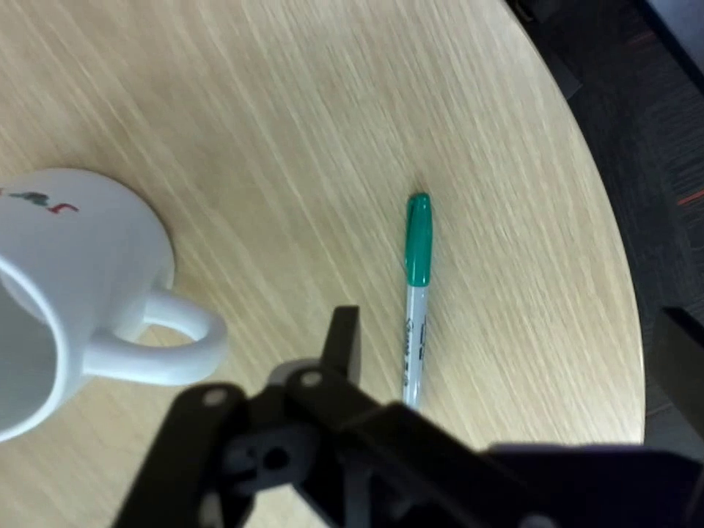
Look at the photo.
| the pen near [417, 286] compared to the surface at [688, 268], nearer | The pen near [417, 286] |
| the surface at [499, 240] compared to the surface at [633, 33], nearer | The surface at [499, 240] |
| the surface at [504, 148] compared to the surface at [510, 424], nearer | The surface at [504, 148] |
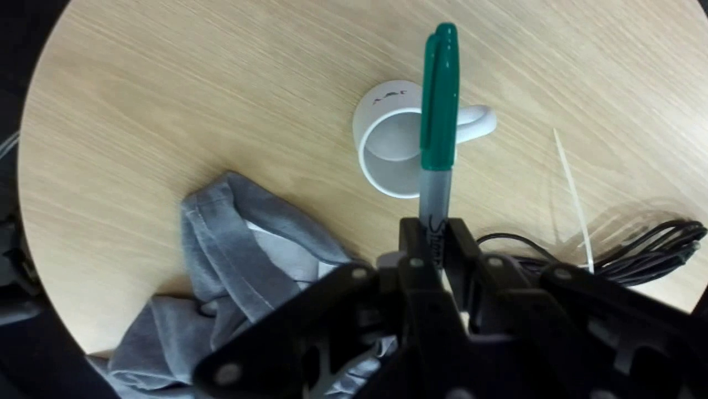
| the surface at [375, 384] compared to the surface at [166, 105], nearer | The surface at [375, 384] |
| the mug near [389, 139] compared to the surface at [448, 302], nearer | The surface at [448, 302] |
| the surface at [296, 357] compared to the surface at [217, 282], nearer | The surface at [296, 357] |
